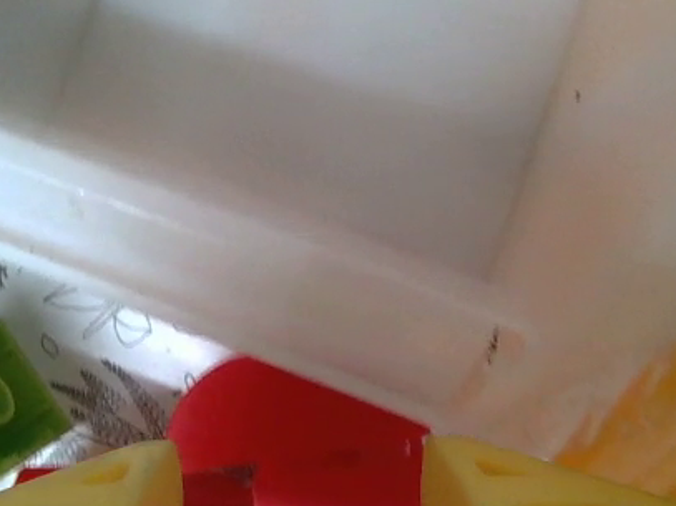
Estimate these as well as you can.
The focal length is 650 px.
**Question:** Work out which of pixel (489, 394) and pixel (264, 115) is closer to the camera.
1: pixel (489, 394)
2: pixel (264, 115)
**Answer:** 1: pixel (489, 394)

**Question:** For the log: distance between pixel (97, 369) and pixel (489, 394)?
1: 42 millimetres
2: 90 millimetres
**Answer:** 2: 90 millimetres

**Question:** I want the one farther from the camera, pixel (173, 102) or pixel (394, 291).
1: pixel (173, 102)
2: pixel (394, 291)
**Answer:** 1: pixel (173, 102)

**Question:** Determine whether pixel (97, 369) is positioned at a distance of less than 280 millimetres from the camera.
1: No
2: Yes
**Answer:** 2: Yes

